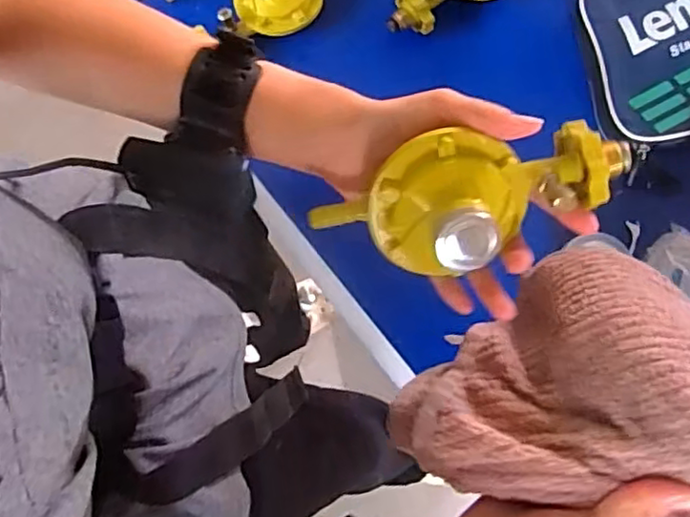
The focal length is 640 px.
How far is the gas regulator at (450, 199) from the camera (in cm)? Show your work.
Endpoints: (309, 225), (631, 151)
Real span ≈ 17.2 cm
Span in the image = √((631 - 309)² + (225 - 151)²) = 330 px
Depth = focal length · real span / span in the image = 640 · 17.2 / 330 = 33.4 cm
